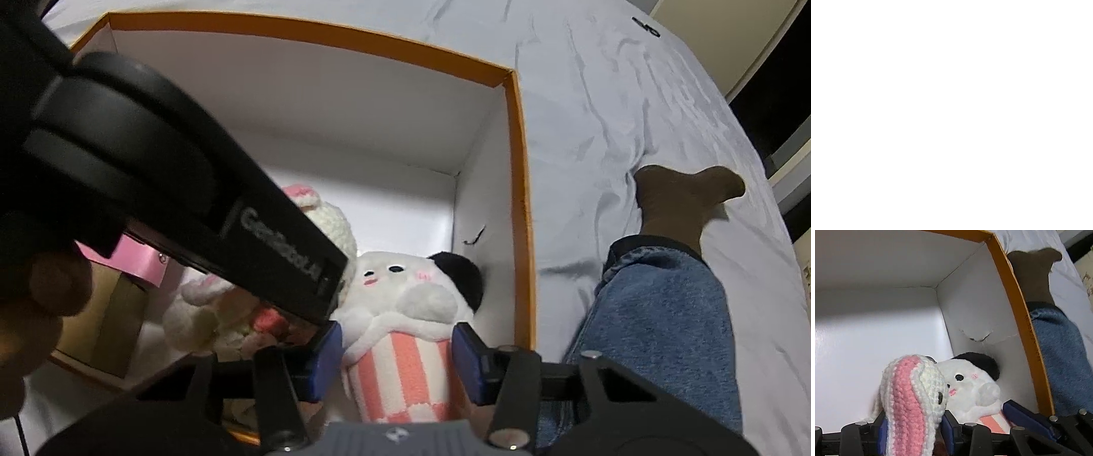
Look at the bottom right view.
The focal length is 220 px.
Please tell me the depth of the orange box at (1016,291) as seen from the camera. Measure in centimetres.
17.4 centimetres, roughly.
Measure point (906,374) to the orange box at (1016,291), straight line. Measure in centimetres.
Straight line: 11.5 centimetres.
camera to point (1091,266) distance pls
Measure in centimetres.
150.2 centimetres from the camera.
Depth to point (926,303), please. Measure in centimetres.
Estimated at 24.9 centimetres.
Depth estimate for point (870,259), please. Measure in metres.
About 0.167 metres from the camera.
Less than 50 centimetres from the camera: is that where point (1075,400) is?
Yes.
